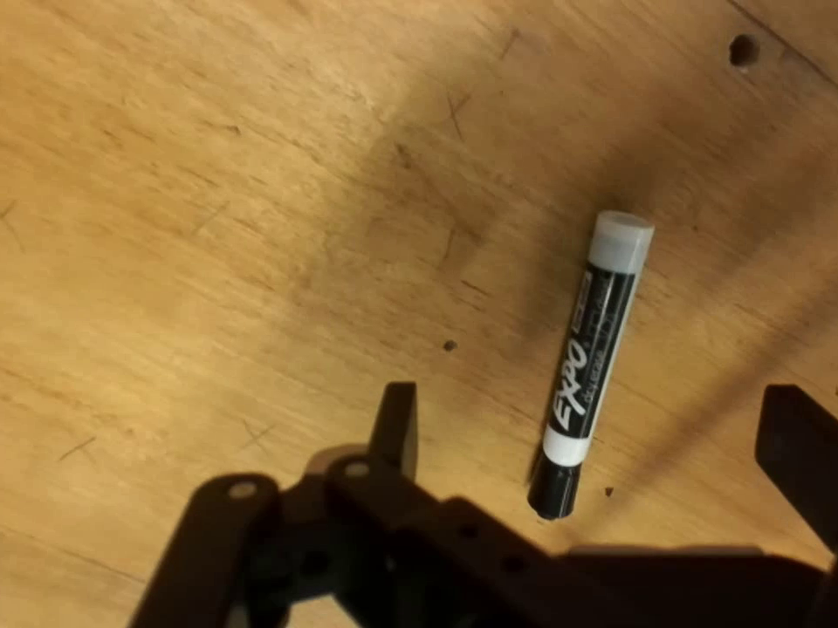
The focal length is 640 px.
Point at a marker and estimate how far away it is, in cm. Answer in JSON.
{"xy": [587, 367], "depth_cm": 21.0}
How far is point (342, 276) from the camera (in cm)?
21.8
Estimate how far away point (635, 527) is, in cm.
26.5
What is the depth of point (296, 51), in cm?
18.8
